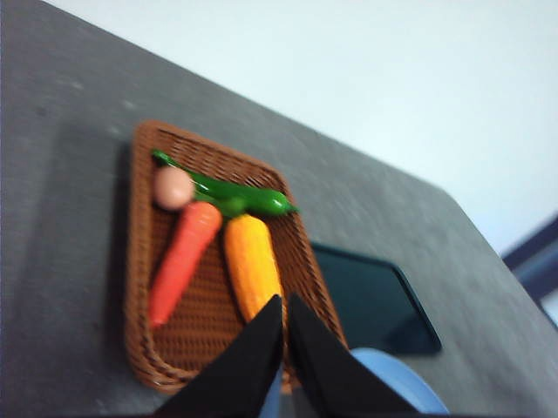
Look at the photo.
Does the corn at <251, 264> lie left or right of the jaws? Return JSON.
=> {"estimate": "left"}
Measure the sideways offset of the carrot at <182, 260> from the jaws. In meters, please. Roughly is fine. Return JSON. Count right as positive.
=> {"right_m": -0.09}
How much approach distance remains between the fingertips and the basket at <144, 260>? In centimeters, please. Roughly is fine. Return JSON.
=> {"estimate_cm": 16}
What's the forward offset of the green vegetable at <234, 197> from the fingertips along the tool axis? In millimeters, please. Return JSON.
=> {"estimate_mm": 321}
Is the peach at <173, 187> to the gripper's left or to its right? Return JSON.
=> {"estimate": "left"}
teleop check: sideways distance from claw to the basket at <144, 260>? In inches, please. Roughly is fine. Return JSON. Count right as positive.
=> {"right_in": -4}
